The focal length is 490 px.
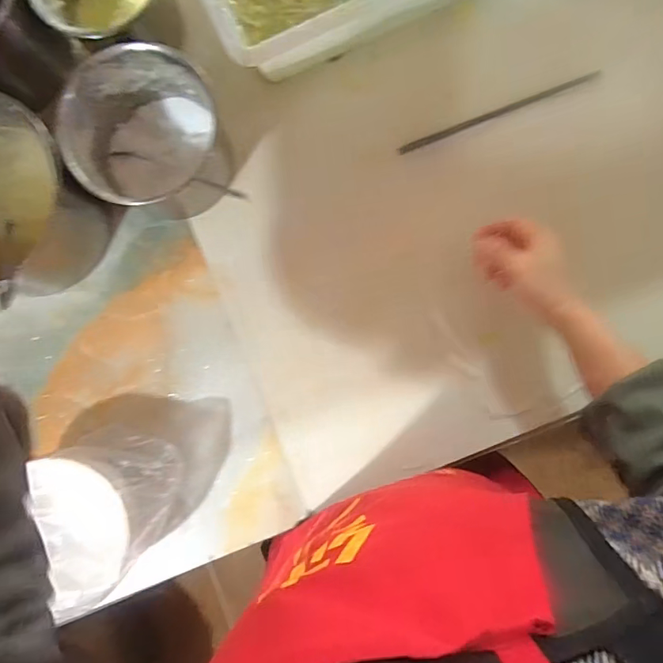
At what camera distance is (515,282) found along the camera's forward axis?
49.2 centimetres

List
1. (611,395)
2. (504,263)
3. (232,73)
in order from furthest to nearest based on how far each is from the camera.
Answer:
(232,73) > (504,263) > (611,395)

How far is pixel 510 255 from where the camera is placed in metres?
0.488

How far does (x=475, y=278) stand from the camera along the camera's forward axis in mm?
566

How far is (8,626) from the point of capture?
24.7 centimetres

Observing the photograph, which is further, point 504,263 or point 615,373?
point 504,263

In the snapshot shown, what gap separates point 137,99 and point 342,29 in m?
0.246

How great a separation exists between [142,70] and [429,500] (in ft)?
1.709

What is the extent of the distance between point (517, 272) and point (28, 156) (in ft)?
1.837

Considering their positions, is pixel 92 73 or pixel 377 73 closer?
pixel 92 73

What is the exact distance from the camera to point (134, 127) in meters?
0.600

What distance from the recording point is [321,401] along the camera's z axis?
23.15 inches

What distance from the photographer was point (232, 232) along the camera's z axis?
585 mm

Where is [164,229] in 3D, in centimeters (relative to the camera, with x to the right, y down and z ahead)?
(-20.0, -12.2, 59.9)

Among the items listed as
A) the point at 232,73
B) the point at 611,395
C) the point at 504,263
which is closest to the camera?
the point at 611,395

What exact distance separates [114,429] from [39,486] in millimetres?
101

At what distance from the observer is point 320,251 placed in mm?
592

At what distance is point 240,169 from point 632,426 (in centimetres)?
50.0

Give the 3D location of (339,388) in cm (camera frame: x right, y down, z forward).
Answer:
(1.0, 6.9, 58.9)

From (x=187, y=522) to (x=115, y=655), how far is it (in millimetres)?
989

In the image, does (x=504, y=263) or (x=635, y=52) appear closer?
(x=504, y=263)

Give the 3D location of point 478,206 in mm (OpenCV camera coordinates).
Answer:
(174, -146, 574)

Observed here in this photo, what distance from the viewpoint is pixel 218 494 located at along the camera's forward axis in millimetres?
588
